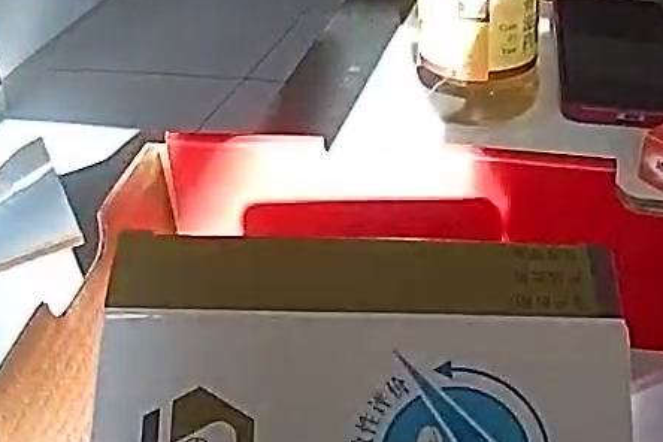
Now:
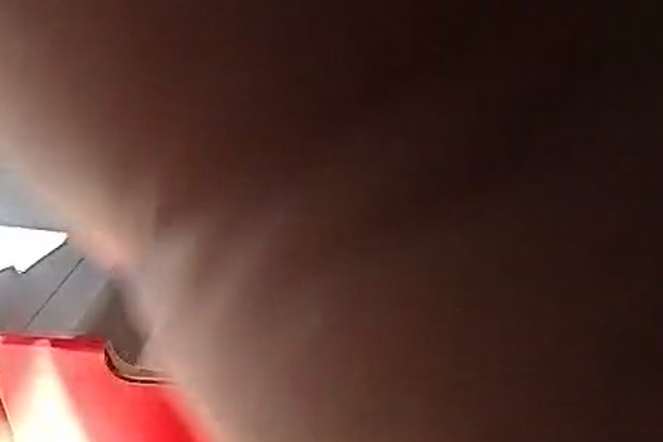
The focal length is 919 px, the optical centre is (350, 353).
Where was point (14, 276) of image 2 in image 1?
[103, 173]
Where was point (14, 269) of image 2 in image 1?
[103, 165]
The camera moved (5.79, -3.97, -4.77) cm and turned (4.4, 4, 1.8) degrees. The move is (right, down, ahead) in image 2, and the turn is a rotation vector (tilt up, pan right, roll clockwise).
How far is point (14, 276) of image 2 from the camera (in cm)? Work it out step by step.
Same point in image 1: (103, 173)
Lens distortion: too large to triangulate
Depth ≈ 146.4 cm
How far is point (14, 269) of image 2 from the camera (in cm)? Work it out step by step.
Same point in image 1: (103, 165)
Lens distortion: too large to triangulate
Depth ≈ 148.1 cm
